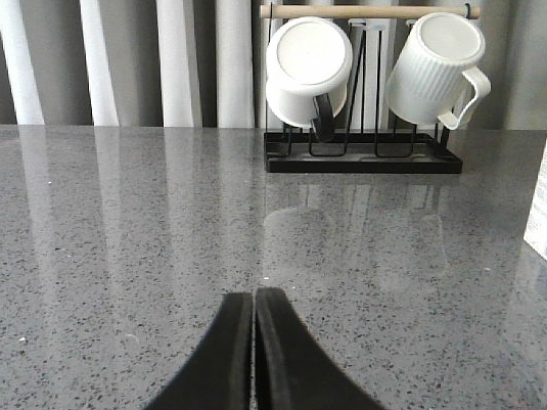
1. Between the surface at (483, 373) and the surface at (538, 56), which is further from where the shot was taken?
the surface at (538, 56)
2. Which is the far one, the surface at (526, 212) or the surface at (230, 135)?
the surface at (230, 135)
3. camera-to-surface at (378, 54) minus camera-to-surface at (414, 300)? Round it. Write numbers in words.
twenty-three centimetres
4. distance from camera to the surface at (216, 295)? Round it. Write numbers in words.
thirty-three centimetres
